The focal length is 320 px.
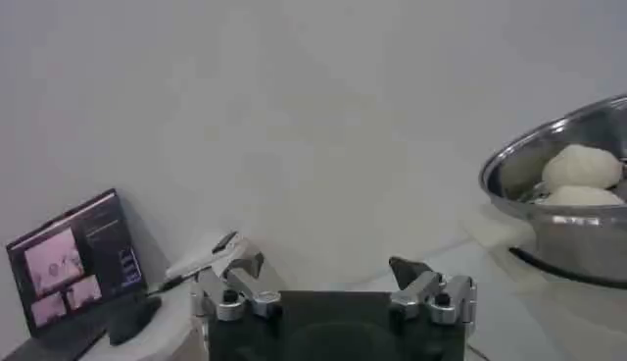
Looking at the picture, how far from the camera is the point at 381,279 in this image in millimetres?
703

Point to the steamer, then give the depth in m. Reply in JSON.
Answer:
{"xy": [568, 221], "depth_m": 0.259}

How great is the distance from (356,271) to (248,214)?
10.84 inches

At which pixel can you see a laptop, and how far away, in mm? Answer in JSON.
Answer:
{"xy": [73, 260], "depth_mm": 814}

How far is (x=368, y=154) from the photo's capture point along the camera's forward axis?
2.178ft

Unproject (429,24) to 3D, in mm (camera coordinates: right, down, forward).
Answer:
(210, -293, 587)

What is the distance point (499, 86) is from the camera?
23.28 inches

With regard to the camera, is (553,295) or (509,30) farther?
(509,30)

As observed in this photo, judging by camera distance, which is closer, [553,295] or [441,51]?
[553,295]

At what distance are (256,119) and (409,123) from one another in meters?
0.32

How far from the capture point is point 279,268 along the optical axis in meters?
0.76

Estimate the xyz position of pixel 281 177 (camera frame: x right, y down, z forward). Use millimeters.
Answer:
(-71, -17, 708)

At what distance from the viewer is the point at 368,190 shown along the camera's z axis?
681 millimetres

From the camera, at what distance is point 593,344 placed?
31.2 cm

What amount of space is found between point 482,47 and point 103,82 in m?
0.81

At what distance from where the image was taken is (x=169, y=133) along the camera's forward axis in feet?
2.41

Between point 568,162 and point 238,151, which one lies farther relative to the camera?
point 238,151

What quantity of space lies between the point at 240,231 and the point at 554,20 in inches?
28.69

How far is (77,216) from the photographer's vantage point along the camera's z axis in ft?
2.65
